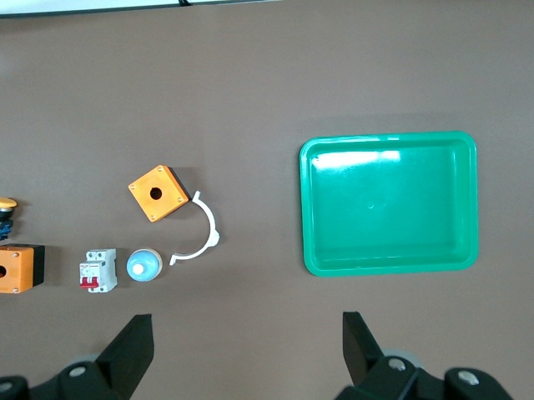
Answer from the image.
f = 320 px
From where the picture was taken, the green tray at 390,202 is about 63.3 centimetres away.
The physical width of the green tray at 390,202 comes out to 33.4 centimetres.
